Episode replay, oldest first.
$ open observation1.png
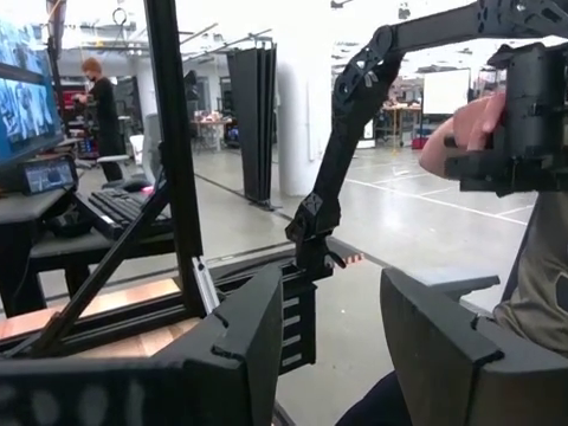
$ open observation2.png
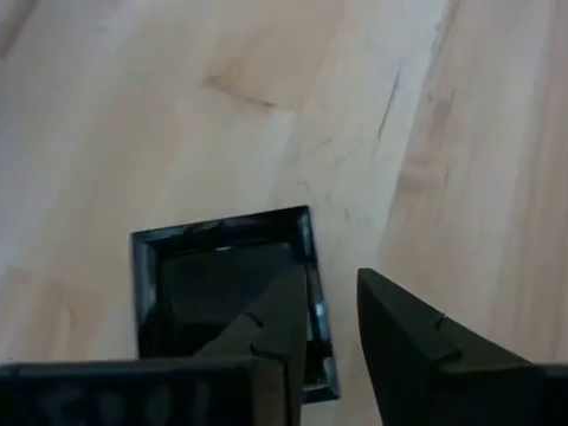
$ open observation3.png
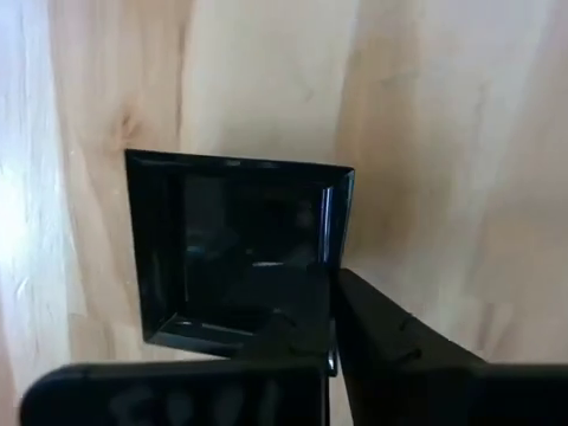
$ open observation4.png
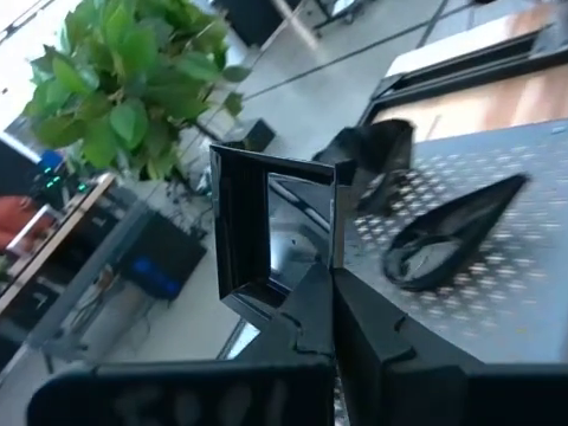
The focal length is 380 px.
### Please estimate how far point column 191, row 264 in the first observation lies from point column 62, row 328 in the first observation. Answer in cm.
Around 20.1 cm.

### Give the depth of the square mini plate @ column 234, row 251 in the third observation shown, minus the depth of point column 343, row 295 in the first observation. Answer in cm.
-228.4 cm.

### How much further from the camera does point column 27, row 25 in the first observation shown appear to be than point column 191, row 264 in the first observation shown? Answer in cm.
Around 49.2 cm.

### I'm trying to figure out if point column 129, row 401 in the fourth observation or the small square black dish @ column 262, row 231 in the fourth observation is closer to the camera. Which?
Point column 129, row 401 in the fourth observation.

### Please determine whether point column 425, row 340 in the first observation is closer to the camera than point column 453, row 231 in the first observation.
Yep.

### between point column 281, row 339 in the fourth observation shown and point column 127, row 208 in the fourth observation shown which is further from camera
Point column 127, row 208 in the fourth observation shown.

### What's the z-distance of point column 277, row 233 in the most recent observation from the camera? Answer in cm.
Around 13.4 cm.

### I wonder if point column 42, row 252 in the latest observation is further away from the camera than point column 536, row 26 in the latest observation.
Yep.

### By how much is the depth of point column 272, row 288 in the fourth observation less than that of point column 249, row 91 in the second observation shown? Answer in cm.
3.5 cm.

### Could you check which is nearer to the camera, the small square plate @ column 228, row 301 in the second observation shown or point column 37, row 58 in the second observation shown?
The small square plate @ column 228, row 301 in the second observation shown.

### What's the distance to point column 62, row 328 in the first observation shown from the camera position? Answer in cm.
Around 56.3 cm.

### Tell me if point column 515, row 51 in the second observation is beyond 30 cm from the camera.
Nope.

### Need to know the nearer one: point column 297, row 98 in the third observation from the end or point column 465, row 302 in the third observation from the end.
Point column 465, row 302 in the third observation from the end.

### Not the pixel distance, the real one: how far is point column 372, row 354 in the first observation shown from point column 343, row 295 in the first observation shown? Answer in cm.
Around 59.0 cm.

